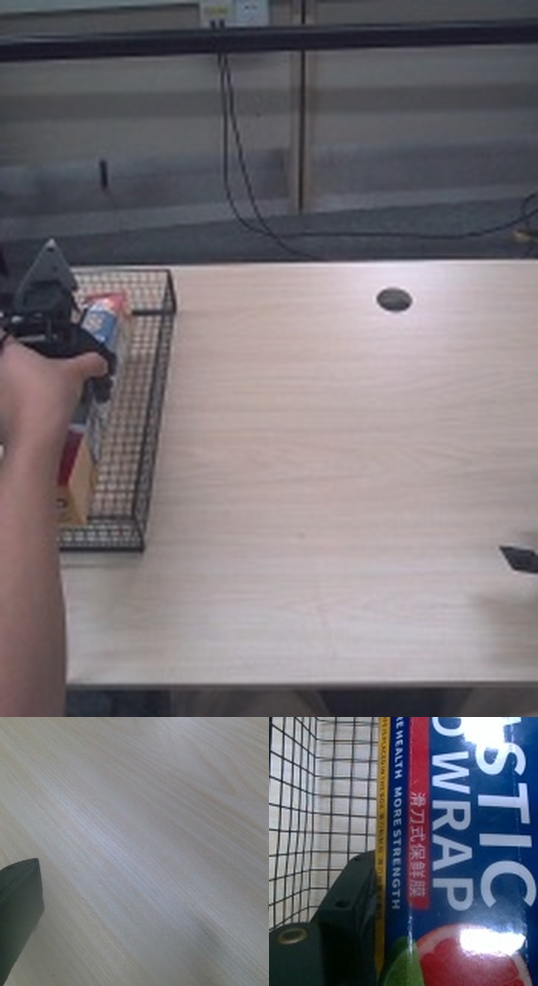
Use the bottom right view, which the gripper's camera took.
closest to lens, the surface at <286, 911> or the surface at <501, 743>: The surface at <501, 743>.
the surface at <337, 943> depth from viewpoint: 2.9 in.
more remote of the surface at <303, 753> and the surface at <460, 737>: The surface at <303, 753>.
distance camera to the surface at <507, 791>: 3.3 in.
